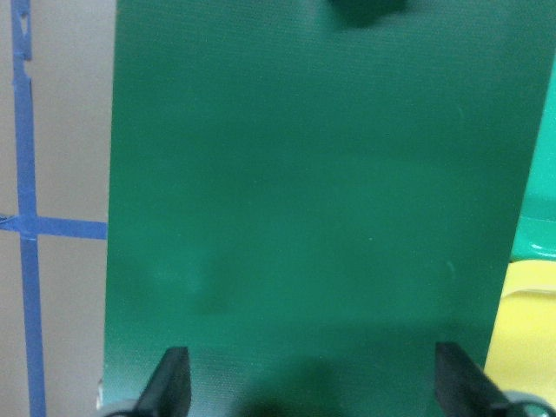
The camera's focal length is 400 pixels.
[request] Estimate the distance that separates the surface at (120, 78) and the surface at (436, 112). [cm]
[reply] Approximately 11.0 cm.
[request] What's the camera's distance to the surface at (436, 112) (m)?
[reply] The camera is 0.140 m from the surface at (436, 112).
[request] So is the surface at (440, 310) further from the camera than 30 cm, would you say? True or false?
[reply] false
